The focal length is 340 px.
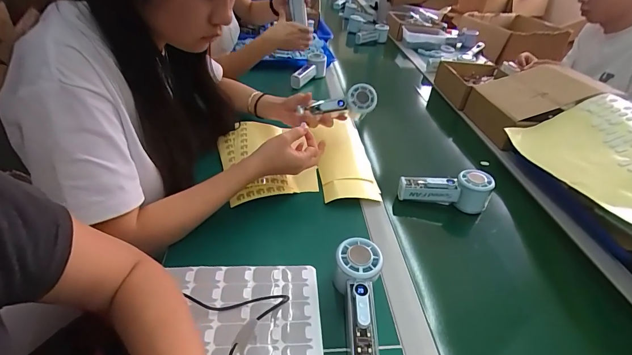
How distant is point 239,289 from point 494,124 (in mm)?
678

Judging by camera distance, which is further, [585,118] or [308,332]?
[585,118]

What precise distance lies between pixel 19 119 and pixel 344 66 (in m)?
1.682

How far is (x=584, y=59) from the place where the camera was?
48.05 inches

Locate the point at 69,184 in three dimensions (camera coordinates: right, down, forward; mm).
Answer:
(-277, 8, 383)

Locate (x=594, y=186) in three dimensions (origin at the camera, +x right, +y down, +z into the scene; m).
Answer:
(0.444, 0.015, 0.541)

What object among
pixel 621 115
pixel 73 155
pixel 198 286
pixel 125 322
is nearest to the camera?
pixel 125 322

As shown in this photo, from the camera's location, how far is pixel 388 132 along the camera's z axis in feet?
5.804

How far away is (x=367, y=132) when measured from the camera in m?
1.845

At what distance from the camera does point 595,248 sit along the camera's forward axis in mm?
546

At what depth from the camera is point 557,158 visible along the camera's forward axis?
23.85 inches

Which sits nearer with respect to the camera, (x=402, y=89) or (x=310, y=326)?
(x=310, y=326)

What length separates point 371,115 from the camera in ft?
5.643

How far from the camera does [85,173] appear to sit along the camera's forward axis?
389 mm

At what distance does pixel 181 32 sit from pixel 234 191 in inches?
9.11

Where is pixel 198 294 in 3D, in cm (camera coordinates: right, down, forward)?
(-14.3, 14.2, 41.3)

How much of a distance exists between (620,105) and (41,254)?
92.5 cm

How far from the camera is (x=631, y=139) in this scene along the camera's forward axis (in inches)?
23.56

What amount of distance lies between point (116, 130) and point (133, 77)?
3.40 inches

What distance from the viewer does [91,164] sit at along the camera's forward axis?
392 mm

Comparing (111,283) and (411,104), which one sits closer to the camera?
(111,283)

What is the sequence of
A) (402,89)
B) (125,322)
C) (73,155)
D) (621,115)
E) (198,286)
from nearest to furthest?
(125,322) → (73,155) → (198,286) → (621,115) → (402,89)

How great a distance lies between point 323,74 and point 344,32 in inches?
32.83
